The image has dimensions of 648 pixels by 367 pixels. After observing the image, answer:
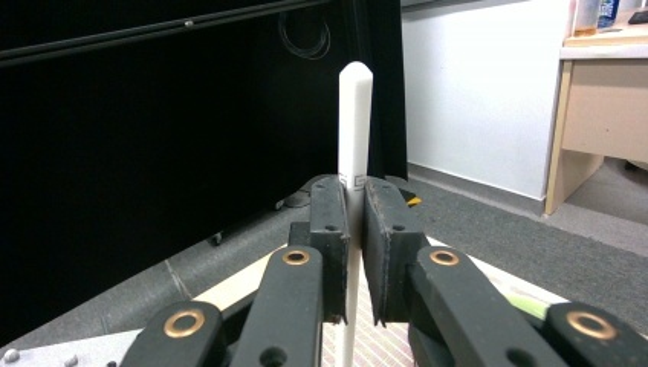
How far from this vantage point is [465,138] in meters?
1.631

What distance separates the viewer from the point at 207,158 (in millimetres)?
1437

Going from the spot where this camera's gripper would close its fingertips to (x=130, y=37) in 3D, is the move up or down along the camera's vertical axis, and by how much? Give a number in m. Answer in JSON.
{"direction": "up", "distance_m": 0.485}

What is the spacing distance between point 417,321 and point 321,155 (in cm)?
175.3

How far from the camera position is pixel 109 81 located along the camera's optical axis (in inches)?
44.13

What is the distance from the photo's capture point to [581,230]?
1333 mm

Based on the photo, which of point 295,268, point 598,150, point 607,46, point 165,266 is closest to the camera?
point 295,268

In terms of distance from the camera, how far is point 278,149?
64.45 inches

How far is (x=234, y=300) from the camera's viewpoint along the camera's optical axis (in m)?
0.539

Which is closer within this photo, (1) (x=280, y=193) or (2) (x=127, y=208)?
(2) (x=127, y=208)

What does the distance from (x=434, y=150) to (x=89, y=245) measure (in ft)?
5.463

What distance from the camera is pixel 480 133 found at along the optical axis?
5.095ft

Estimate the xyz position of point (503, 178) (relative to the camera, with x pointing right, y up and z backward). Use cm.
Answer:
(84.7, 2.3, -155.2)

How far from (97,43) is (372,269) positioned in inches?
50.58

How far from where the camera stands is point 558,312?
55 mm

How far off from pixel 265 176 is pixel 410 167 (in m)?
0.896

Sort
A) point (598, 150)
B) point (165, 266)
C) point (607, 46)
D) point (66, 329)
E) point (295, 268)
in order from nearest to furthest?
point (295, 268), point (607, 46), point (598, 150), point (66, 329), point (165, 266)

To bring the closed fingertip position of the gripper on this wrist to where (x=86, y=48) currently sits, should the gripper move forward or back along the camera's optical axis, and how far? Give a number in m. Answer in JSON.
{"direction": "forward", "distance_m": 0.913}

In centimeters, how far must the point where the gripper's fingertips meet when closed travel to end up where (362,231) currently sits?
1.6

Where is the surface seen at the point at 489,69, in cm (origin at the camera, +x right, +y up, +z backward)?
(69.9, 47.6, -138.4)

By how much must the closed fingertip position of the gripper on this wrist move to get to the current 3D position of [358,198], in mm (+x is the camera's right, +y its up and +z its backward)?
(2, 2, 14)

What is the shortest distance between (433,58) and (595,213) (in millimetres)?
975

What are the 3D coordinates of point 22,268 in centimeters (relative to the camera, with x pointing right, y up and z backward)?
(-106.0, -30.0, -116.2)

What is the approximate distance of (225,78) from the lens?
1.354m

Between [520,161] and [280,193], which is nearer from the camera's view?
[520,161]

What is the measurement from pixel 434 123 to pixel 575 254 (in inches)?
33.57

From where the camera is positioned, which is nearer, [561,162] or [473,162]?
[561,162]
